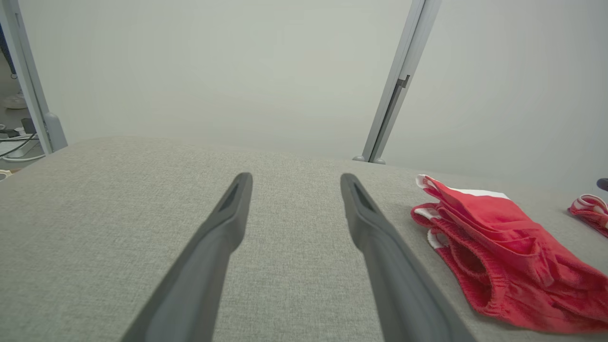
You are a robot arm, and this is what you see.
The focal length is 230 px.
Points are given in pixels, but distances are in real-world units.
d(point (412, 241), point (54, 167)):
18.3in
point (412, 241) depth estimate:
10.2in
point (54, 167) camera range:
11.6in
estimated 3D distance, point (189, 105) to point (478, 188):
28.5in
distance from camera to point (478, 188):
16.3in
